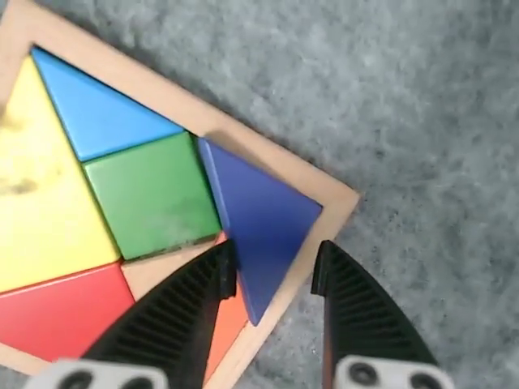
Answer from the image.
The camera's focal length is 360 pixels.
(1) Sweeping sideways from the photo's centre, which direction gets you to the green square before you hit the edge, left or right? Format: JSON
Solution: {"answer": "left"}
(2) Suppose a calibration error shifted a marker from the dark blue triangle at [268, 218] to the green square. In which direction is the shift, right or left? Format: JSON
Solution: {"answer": "left"}
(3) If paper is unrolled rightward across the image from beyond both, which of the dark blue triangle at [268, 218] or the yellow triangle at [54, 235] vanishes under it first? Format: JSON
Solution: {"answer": "the yellow triangle"}
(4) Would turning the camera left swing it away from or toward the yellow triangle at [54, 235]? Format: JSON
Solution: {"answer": "toward"}
